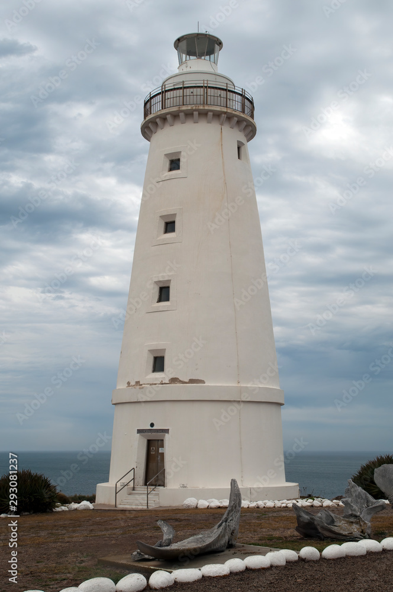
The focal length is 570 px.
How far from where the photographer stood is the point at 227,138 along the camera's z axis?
25281 millimetres

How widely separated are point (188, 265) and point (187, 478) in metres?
8.23

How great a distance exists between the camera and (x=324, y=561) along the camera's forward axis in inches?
348

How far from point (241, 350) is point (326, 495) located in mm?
39383

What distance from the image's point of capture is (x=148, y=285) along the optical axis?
23.7 m

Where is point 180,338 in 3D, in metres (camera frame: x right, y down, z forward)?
(-0.61, 1.67, 22.33)

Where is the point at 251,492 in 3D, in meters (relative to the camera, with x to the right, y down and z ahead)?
(2.00, 7.08, 20.66)

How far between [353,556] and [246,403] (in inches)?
502

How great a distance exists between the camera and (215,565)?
8.22 meters

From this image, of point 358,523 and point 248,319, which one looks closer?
point 358,523

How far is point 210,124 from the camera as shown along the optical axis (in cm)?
2514

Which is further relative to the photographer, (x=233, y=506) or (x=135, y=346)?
(x=135, y=346)

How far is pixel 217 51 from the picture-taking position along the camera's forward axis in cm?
2797

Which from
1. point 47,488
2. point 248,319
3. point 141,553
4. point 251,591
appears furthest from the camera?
point 248,319

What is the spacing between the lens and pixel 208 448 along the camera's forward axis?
68.8 ft

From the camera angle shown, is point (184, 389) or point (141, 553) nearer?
point (141, 553)

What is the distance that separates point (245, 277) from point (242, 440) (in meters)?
6.56

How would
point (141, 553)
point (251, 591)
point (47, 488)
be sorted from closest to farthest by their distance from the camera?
point (251, 591) < point (141, 553) < point (47, 488)

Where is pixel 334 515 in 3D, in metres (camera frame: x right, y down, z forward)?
(2.59, 4.13, 10.74)

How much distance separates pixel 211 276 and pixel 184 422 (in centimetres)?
588

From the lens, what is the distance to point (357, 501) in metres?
11.2

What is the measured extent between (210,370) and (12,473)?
8.70 metres

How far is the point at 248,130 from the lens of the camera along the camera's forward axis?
26.3 m
